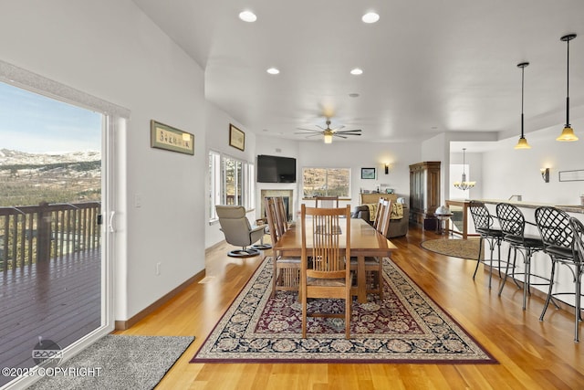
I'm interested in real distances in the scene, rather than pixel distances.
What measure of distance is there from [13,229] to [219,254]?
13.0 ft

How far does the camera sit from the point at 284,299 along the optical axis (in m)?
3.43

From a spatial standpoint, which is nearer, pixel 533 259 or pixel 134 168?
pixel 134 168

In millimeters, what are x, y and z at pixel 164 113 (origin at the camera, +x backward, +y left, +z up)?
(-3297, 1341, 856)

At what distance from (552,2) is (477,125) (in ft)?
18.3

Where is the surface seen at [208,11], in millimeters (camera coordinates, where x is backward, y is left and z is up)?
(-2762, 737, 1619)

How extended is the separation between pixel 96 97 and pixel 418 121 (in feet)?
21.9

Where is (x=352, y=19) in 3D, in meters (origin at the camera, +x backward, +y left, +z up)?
(-2.88, -0.56, 1.61)

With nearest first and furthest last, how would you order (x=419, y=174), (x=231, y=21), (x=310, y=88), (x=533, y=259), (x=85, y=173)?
(x=85, y=173)
(x=231, y=21)
(x=533, y=259)
(x=310, y=88)
(x=419, y=174)

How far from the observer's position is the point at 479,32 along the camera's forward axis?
3059mm

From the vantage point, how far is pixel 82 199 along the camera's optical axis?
2.37 m

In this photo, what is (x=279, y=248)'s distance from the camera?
105 inches

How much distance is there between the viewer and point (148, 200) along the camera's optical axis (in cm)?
300

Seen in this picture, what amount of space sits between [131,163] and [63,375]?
1.62 metres

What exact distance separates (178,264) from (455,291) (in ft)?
10.6

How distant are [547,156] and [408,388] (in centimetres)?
916

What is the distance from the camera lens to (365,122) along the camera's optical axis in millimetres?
7500

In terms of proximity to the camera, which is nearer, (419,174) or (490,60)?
(490,60)

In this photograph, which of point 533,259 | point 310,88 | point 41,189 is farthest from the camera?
point 310,88

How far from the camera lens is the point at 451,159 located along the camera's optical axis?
11523 mm

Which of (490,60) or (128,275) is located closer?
(128,275)

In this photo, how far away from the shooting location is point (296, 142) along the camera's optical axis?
1039cm

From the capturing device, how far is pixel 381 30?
10.1 ft
